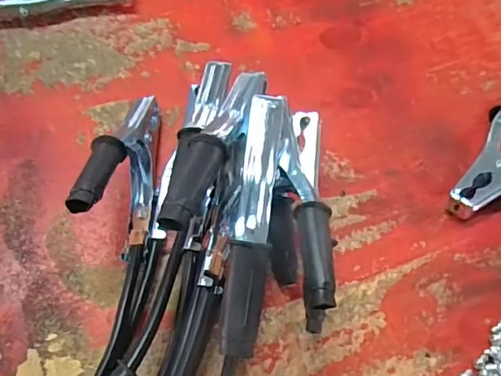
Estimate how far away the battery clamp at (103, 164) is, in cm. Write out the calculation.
Edges: (150, 96), (123, 259)
Physical span ≈ 11.7 cm
Span in the image = √((150 - 123)² + (259 - 96)²) = 165 px
Focal length ≈ 470 px
Distance = focal length · physical span / span in the image = 470 · 11.7 / 165 = 33.3 cm
